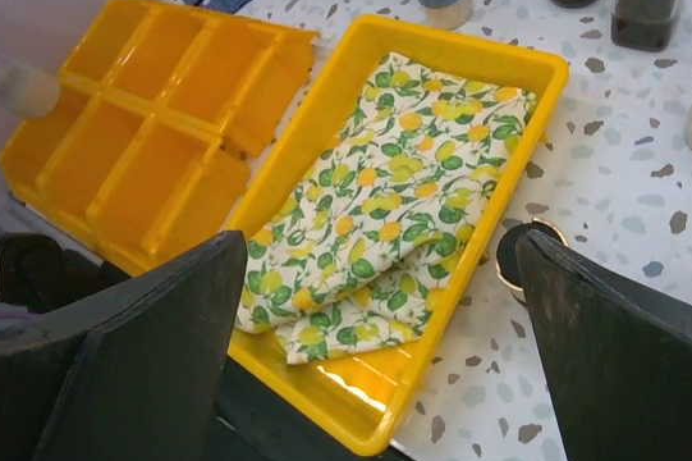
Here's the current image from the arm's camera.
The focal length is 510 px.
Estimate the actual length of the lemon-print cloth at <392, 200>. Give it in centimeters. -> 33 centimeters.
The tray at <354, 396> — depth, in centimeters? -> 45 centimeters.
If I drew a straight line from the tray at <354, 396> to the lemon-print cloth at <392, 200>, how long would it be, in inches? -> 7 inches.
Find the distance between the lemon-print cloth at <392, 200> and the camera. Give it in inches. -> 18 inches.
